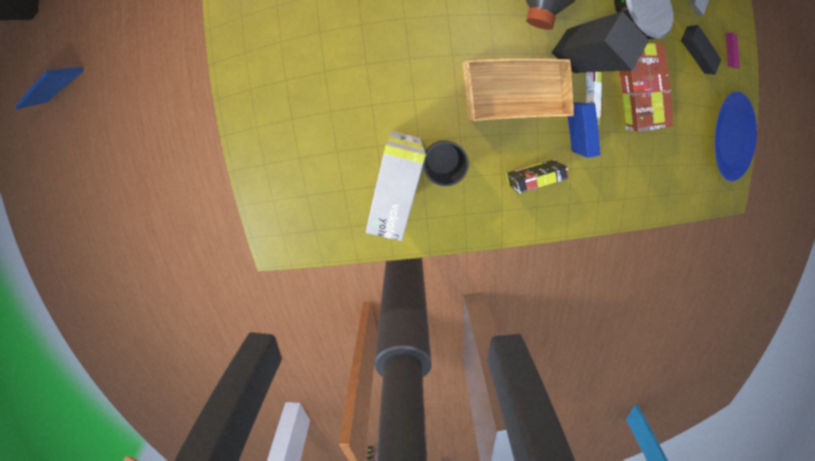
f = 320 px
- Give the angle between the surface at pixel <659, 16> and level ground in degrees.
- 0 degrees.
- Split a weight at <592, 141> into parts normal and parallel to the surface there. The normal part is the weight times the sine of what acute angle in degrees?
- 90 degrees.
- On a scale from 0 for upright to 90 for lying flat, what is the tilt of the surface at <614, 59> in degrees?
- 1 degree.
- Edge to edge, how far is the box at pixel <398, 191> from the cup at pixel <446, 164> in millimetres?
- 7mm.
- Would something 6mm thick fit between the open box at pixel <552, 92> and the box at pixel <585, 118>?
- No.
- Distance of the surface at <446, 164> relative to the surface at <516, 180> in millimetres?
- 81mm.
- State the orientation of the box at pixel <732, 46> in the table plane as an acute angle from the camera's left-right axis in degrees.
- 82 degrees.
